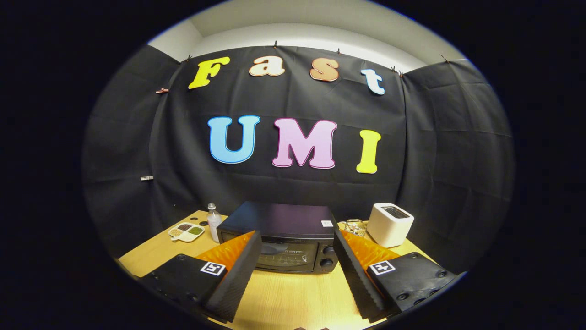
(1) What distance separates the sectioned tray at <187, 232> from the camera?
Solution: It's about 45.2 centimeters away.
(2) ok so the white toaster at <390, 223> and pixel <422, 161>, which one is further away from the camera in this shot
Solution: My answer is pixel <422, 161>.
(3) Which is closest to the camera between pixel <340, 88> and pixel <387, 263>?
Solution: Pixel <387, 263> is closest.
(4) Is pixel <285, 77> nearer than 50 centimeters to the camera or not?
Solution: No.
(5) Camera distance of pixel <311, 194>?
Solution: It's about 83.8 centimeters away.
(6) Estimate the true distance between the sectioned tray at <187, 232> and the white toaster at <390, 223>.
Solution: 81.8 centimeters or so.
